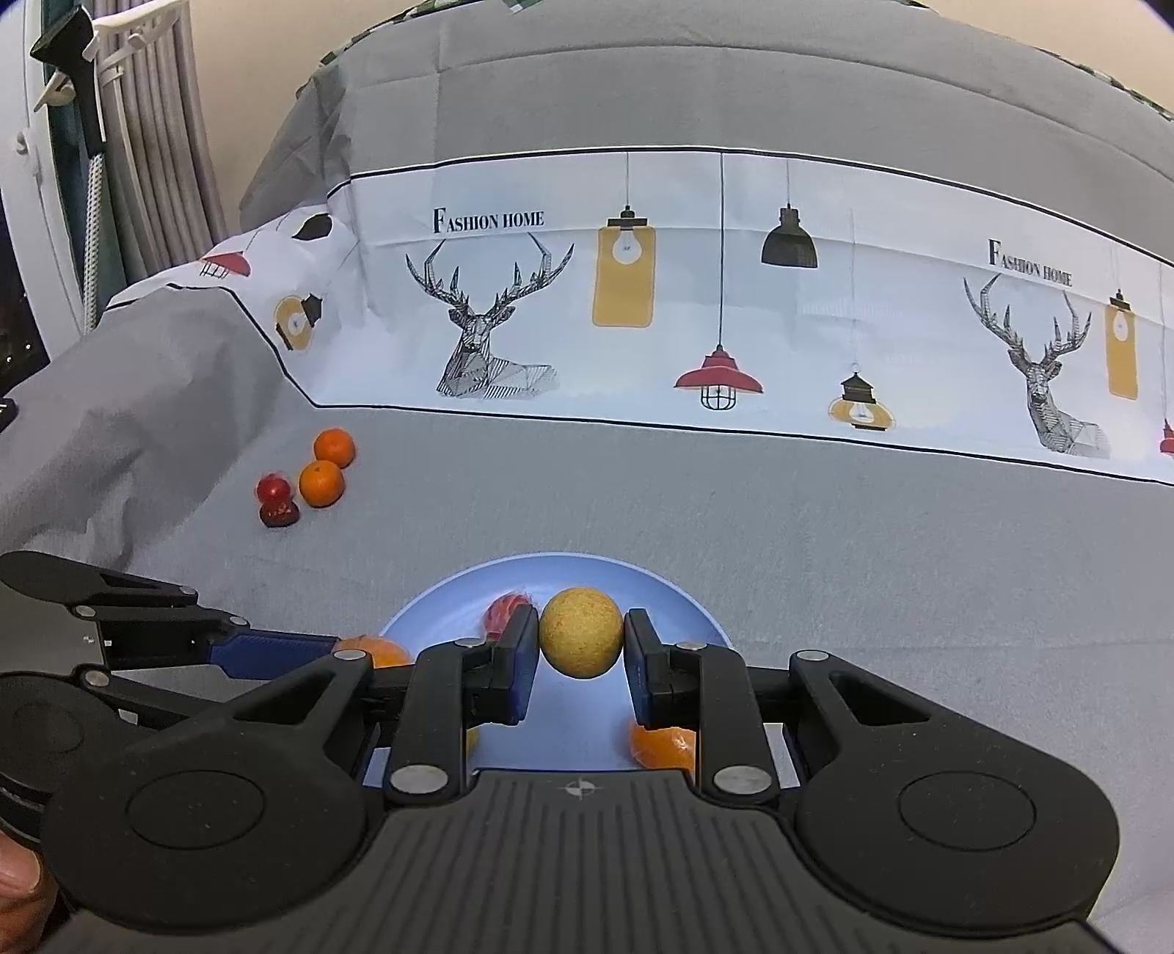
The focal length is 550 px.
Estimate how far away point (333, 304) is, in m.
0.562
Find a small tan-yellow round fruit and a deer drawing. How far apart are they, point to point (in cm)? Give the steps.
Small tan-yellow round fruit: at (580, 627), depth ≈ 12.8 cm
Deer drawing: at (475, 372), depth ≈ 53.8 cm
Offset in the image plane ≈ 18.7 cm
Depth offset = 53.8 - 12.8 = 41.0 cm
Straight-line distance = sqrt(offset in the image plane^2 + depth offset^2) = sqrt(18.7^2 + 41.0^2) = 45.1 cm
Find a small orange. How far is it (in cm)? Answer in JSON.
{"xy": [654, 746], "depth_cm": 22.5}
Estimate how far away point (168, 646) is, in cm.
13.9
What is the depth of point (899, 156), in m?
0.418
